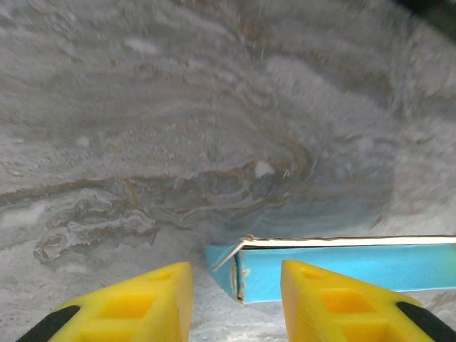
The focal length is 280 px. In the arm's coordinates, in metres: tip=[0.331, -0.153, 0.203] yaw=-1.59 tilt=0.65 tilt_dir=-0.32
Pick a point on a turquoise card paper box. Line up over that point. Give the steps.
Turquoise card paper box: at (401, 263)
Going straight down, the gripper lands at: (193, 239)
Offset right in the image ≈ 0.110 m
Offset up in the image ≈ -0.007 m
Image right, in the arm's axes = (cos(yaw), sin(yaw)) = (cos(-1.59), sin(-1.59)) = (-0.019, -1.000)
Image up, in the arm's axes = (-sin(yaw), cos(yaw)) = (1.000, -0.019)
Move = offset right * image right + offset up * image up = 0.110 * (-0.019, -1.000) + (-0.007) * (1.000, -0.019) = (-0.009, -0.110) m
Goal = tip + move = (0.331, -0.153) + (-0.009, -0.110) = (0.322, -0.263) m
Distance to move = sqrt((-0.009)^2 + (-0.110)^2) = 0.110 m
Lined up before moving (within 0.02 m)? 0.110 >= 0.02, so no
